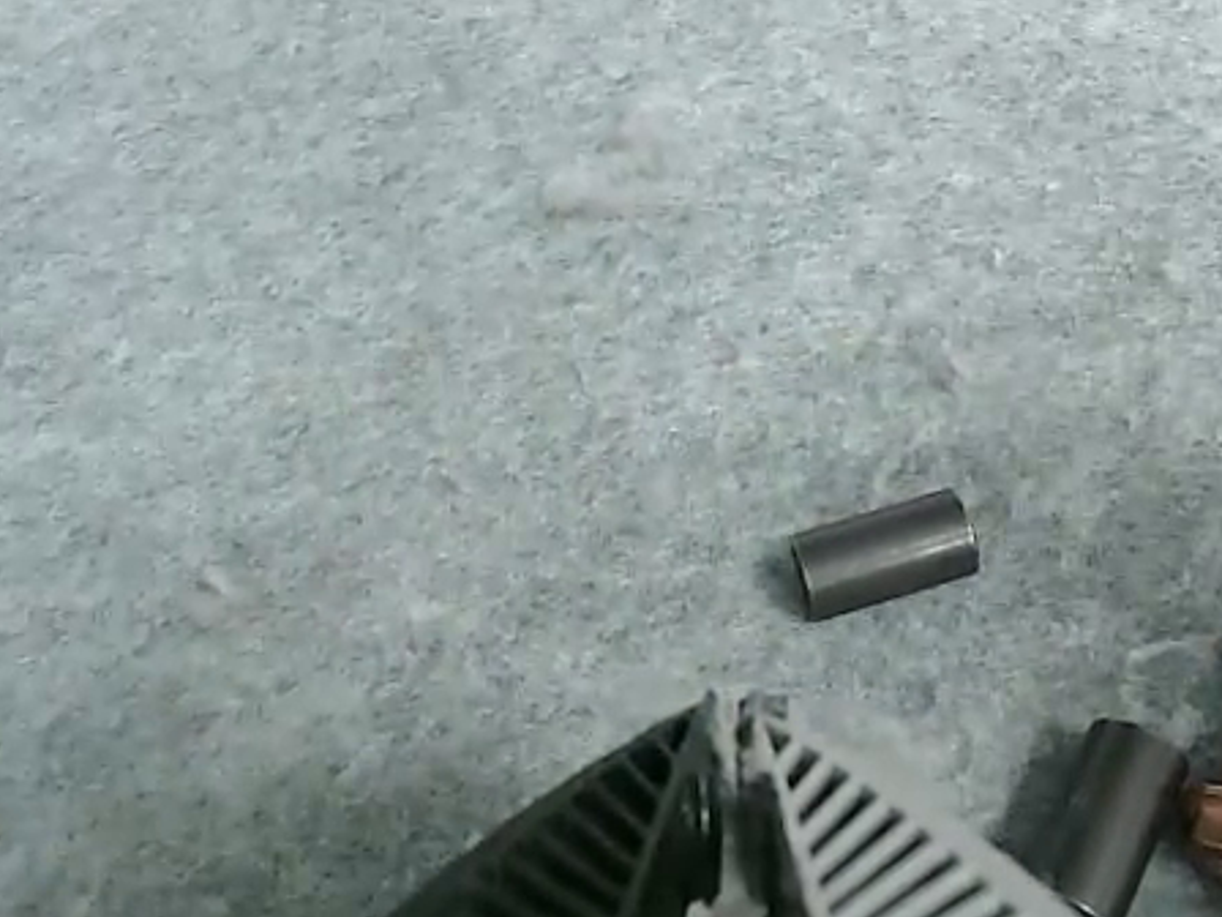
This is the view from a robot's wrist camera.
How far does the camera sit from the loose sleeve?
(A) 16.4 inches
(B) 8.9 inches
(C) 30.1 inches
(B)
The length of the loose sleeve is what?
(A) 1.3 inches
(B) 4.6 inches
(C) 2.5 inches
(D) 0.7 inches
(A)
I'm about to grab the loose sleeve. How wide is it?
0.7 inches
